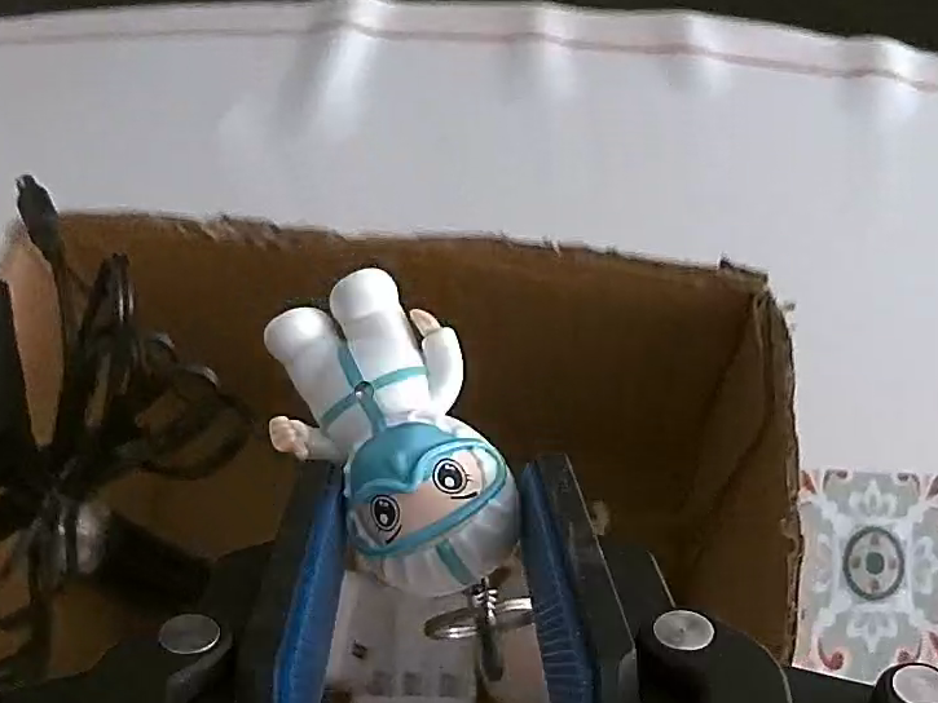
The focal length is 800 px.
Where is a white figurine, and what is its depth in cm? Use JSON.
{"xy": [428, 486], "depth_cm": 11.0}
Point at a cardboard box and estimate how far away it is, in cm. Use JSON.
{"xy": [651, 370], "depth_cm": 24.2}
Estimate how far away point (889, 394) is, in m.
0.324
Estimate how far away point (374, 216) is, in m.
0.421
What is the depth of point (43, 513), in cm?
14.9
